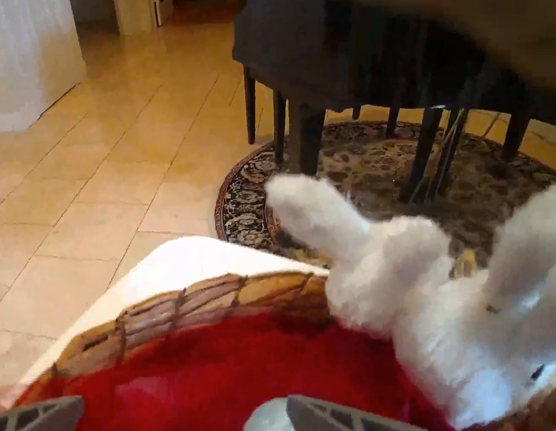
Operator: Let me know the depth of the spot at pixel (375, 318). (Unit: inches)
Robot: 6.7in
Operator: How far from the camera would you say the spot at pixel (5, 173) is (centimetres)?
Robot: 211.3cm
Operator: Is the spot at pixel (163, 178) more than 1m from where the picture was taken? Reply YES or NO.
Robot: YES
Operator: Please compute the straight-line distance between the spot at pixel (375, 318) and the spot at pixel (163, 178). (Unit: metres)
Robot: 2.006m
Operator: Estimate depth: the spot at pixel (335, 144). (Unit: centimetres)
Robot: 230.9cm
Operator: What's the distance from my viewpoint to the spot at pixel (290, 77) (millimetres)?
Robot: 1247mm
